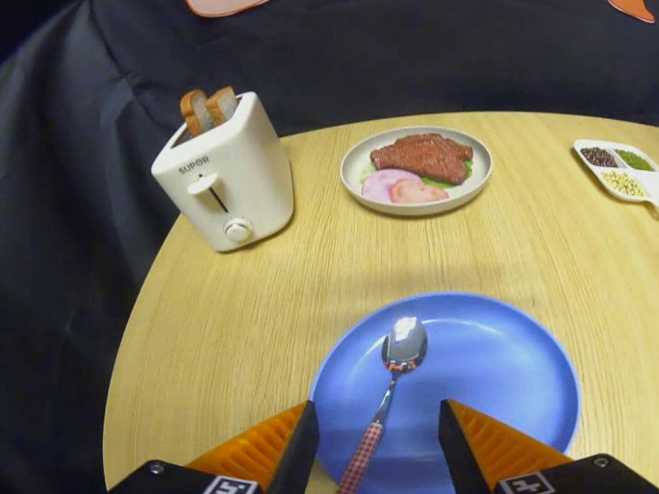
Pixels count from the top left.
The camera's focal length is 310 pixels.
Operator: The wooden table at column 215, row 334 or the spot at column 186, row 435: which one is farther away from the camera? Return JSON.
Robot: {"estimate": "wooden table at column 215, row 334"}
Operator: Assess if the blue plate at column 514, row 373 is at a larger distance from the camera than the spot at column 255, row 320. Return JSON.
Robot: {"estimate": false}
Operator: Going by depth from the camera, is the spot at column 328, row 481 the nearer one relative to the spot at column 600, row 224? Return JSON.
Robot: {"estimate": true}
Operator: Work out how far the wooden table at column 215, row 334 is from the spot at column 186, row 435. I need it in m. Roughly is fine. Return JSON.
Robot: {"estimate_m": 0.14}
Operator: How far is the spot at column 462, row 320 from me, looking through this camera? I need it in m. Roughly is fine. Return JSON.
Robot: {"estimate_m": 0.25}
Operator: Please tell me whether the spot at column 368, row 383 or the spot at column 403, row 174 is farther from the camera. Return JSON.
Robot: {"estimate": "spot at column 403, row 174"}
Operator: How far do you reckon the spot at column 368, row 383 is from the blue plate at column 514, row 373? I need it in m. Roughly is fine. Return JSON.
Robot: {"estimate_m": 0.12}
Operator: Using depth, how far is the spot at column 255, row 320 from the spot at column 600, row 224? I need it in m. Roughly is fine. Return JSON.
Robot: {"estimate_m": 0.43}
